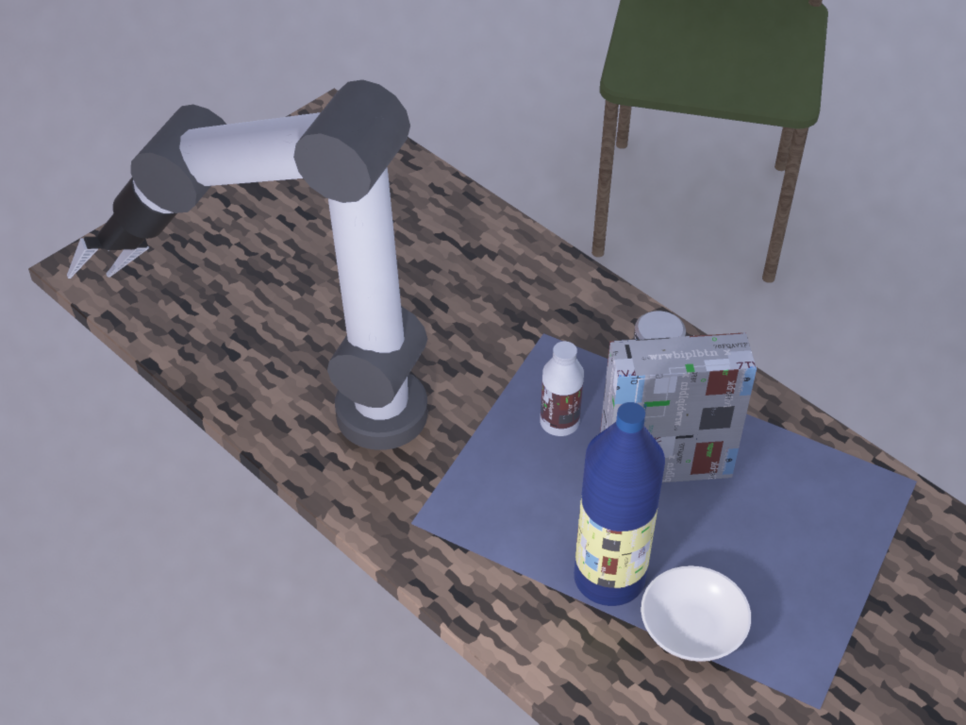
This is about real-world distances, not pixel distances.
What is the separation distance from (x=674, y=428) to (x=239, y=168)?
24.01 inches

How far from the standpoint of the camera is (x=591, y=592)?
1749 mm

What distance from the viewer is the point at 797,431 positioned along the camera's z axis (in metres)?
1.940

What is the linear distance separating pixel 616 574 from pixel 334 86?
2.228 metres

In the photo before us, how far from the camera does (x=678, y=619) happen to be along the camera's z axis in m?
1.740

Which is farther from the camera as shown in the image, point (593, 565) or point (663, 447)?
point (663, 447)

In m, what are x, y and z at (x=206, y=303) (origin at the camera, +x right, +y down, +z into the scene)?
(-0.395, -0.084, 2.086)

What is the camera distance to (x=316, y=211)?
2.216 meters

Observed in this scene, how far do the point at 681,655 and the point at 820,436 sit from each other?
41.4cm

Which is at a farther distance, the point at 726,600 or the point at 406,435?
the point at 406,435

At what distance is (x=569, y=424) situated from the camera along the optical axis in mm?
1915

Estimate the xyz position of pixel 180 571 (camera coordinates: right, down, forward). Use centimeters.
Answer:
(-55.9, 38.6, 269.9)

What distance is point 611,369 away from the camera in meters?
1.755

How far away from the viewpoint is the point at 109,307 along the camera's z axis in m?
2.080

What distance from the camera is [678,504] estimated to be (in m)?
1.857

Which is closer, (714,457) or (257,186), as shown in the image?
(714,457)

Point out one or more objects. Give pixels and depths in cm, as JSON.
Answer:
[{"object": "box", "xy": [685, 397], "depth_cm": 175.4}]

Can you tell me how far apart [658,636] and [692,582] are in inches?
3.40
